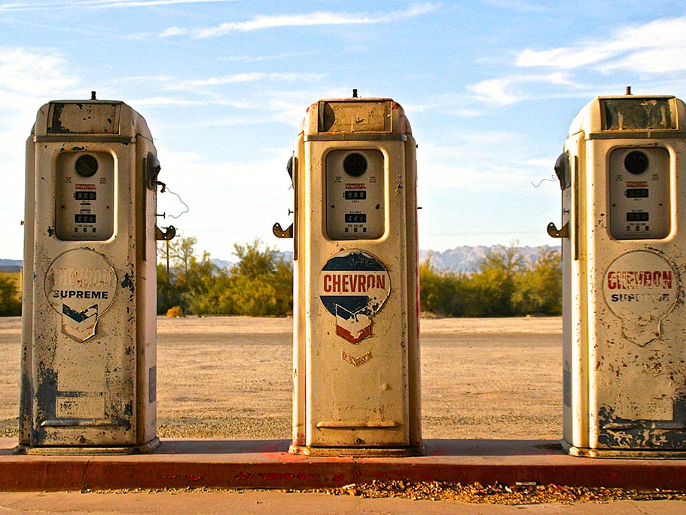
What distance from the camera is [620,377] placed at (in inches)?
219

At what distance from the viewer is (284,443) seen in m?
6.15

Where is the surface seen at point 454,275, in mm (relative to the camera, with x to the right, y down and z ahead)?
(5684, 922, 41458)

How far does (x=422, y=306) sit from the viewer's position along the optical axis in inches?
1511

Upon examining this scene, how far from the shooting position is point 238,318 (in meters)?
32.3

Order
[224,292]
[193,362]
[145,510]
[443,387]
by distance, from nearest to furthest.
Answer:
[145,510]
[443,387]
[193,362]
[224,292]

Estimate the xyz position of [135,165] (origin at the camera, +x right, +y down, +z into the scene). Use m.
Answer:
(-1.48, -0.66, 5.85)

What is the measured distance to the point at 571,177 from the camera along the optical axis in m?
5.76

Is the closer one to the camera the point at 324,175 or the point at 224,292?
the point at 324,175

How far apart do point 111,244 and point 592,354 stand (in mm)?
3452

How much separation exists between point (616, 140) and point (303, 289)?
2417 millimetres

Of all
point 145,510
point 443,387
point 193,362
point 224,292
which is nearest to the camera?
point 145,510

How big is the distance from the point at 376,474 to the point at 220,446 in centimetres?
133

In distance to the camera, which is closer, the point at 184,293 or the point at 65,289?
the point at 65,289

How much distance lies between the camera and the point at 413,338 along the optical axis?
5.71 meters

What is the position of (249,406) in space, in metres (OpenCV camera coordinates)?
(-1.09, 1.74, 9.57)

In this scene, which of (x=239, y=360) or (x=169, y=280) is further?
(x=169, y=280)

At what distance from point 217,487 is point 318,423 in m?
0.80

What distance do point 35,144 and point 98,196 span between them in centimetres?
57

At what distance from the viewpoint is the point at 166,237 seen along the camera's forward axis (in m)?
6.23

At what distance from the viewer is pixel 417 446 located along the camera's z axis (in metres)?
5.69

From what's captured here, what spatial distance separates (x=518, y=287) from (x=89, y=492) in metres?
34.5

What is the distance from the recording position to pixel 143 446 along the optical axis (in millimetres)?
5795
